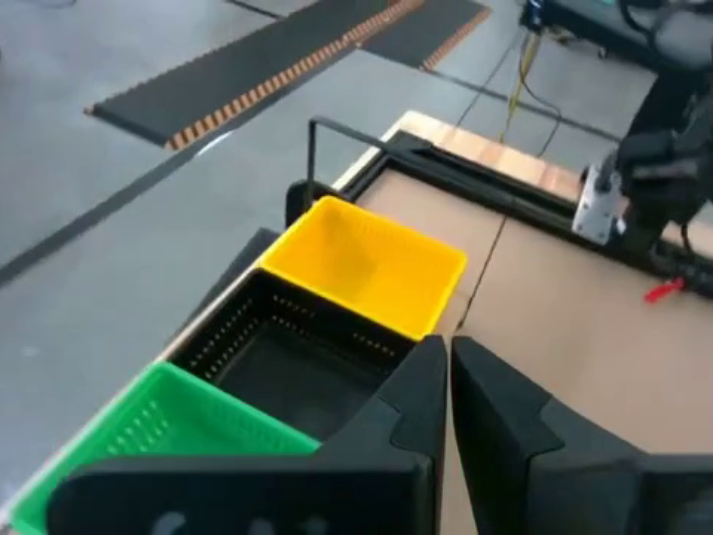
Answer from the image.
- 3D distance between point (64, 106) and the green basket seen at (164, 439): 90 inches
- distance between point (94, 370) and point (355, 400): 45 inches
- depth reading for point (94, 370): 52 inches
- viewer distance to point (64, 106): 86 inches
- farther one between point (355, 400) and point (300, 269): Point (300, 269)
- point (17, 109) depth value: 85 inches
